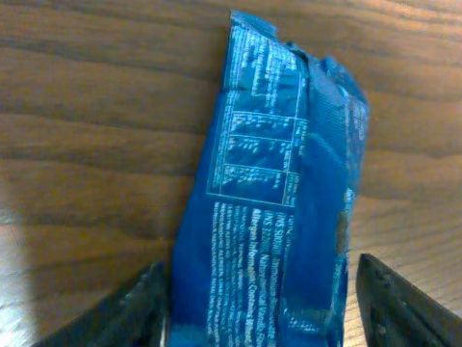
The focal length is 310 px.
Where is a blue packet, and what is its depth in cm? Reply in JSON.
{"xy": [259, 285], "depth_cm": 7.8}
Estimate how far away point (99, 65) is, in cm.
9.3
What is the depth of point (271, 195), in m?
0.08
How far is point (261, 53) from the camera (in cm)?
8.7
